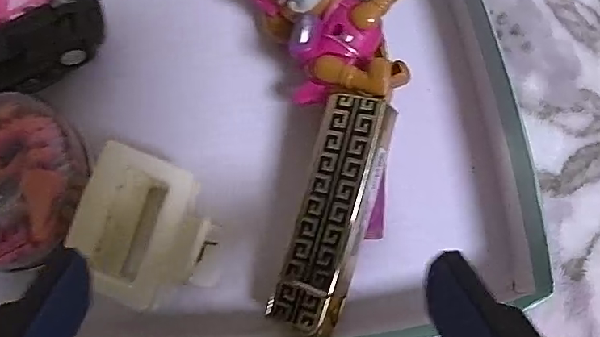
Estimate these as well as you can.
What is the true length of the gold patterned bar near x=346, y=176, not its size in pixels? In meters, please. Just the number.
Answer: 0.079
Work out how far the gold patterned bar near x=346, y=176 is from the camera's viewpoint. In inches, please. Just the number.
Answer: 6.1
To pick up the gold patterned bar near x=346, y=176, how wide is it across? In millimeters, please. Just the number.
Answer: 22
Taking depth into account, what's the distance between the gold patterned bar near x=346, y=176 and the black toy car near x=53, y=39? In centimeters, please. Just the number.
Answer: 12.9
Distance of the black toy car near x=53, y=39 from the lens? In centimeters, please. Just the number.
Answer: 19.3
